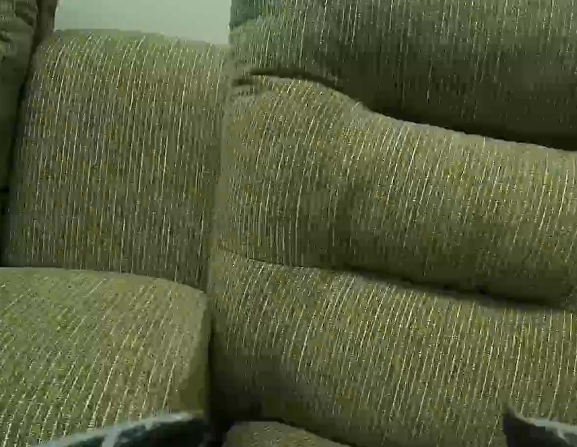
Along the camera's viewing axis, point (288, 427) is 22.7 in out.
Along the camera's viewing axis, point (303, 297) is 22.7 in out.
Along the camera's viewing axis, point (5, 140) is 25.7 in out.
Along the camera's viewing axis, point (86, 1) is 36.8 in out.
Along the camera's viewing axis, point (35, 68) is 27.3 in out.
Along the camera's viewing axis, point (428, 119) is 23.4 in out.
